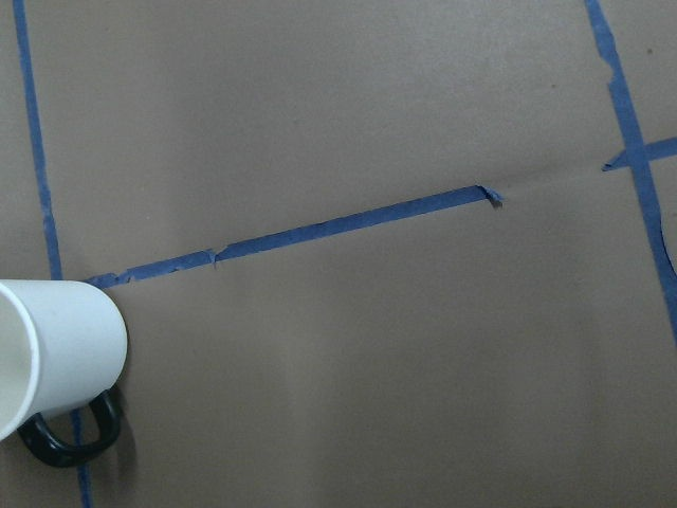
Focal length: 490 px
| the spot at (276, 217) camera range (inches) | 12.8 |
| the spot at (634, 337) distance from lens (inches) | 10.8 |
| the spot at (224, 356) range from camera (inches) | 12.9 |
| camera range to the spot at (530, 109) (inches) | 11.5 |
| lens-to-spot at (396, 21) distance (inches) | 12.4 |
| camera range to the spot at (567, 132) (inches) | 11.3 |
